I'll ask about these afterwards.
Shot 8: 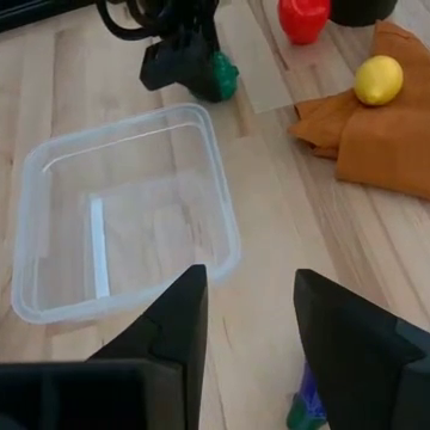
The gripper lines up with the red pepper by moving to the right.
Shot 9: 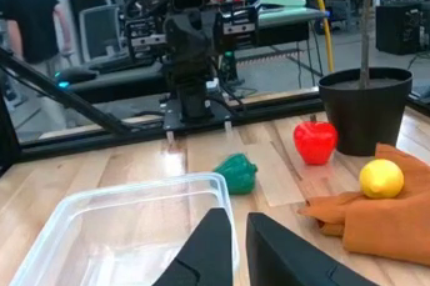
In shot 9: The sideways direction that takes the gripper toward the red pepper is right.
